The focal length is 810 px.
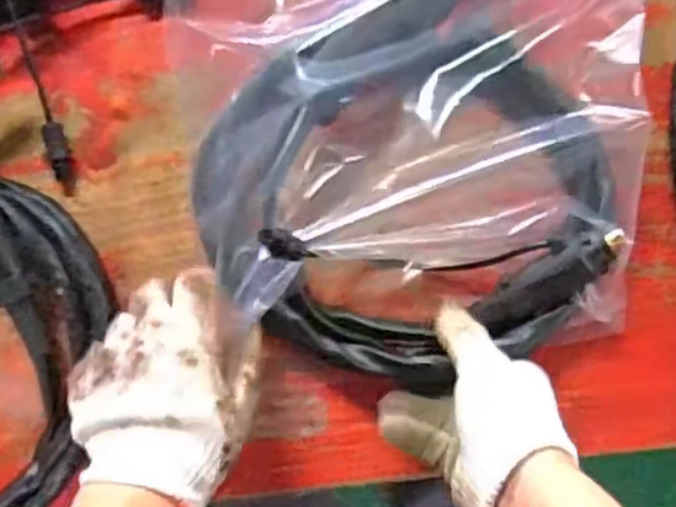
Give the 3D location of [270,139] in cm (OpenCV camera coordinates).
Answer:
(-4.4, -7.6, 54.2)

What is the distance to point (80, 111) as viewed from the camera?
0.602 m

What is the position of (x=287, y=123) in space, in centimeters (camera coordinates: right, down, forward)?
(-3.3, -8.6, 53.7)

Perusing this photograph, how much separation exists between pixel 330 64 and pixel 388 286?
0.166m

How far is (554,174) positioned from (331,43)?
174 millimetres

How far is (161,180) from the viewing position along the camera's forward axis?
23.48 inches

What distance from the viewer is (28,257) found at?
57.0 centimetres

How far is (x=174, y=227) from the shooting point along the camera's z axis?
1.959ft

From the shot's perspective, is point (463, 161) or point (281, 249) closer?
point (281, 249)

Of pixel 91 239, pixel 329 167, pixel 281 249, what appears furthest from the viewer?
pixel 91 239

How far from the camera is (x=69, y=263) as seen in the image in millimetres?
572

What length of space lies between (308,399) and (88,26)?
0.316 meters

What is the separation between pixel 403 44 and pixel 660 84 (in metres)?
0.185

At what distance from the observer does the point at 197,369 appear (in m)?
0.474

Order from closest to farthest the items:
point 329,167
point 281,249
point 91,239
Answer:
point 281,249
point 329,167
point 91,239

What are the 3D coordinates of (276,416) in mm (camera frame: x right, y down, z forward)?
(-45, 121, 600)

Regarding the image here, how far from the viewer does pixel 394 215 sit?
1.826 ft

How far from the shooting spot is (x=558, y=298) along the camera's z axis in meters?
0.537

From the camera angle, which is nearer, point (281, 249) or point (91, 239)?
point (281, 249)

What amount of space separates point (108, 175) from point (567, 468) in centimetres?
37.9

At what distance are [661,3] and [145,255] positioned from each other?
41.3 centimetres

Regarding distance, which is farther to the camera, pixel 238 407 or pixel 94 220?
pixel 94 220

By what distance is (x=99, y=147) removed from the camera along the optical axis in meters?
0.602
